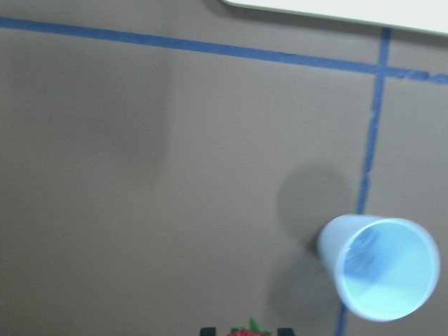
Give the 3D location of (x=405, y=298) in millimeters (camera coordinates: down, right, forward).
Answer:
(105, 146, 264)

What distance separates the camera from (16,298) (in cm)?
32.1

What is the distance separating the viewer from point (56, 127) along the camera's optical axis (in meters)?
0.319

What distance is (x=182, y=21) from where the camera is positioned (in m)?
0.321

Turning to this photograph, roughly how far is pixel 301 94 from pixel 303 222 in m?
0.128

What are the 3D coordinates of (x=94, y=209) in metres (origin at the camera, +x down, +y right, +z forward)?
(0.041, -0.126, 0.322)

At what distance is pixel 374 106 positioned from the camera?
330 mm

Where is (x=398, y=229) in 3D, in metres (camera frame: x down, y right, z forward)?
(0.052, 0.147, 0.279)

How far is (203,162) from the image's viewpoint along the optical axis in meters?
0.326

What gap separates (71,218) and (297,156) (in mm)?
229

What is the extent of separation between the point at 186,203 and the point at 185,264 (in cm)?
6.1

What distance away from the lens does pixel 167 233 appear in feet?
1.069

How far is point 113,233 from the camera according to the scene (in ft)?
1.061

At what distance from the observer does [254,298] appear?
330 mm

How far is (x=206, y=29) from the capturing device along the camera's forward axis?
0.322m

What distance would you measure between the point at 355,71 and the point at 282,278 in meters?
0.218

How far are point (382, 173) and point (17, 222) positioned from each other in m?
0.363

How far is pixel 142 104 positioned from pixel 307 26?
179 millimetres
